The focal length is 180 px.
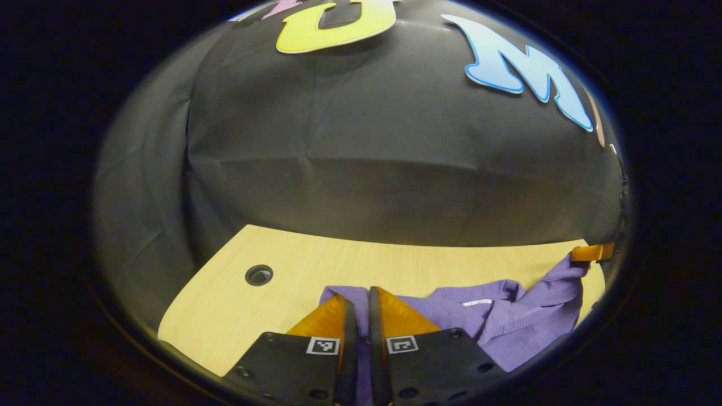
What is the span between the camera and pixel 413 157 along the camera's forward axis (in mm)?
303

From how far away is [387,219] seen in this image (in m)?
0.372

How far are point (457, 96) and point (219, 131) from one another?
650mm

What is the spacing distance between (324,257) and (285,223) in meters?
0.192

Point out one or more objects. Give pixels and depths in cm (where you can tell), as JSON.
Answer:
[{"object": "purple knit garment", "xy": [496, 316]}, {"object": "wooden table", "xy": [236, 304], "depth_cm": 20.4}]

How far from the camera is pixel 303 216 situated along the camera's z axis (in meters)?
0.430

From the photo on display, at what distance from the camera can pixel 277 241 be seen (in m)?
0.375

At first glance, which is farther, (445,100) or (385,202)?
(385,202)

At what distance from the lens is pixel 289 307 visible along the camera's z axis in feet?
0.733

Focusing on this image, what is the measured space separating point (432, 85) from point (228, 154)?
572 mm

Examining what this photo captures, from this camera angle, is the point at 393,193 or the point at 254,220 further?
the point at 254,220

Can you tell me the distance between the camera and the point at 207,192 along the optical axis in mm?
535

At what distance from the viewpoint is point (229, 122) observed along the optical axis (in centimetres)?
37.2

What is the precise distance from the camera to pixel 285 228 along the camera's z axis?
0.470 meters

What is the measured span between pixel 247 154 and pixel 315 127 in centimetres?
23.0

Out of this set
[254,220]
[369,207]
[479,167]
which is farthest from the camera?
[254,220]

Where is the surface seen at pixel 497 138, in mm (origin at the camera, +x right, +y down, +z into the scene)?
(252, -140, 237)

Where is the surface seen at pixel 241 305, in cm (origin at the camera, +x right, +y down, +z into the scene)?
(-19.8, 18.7, 20.6)
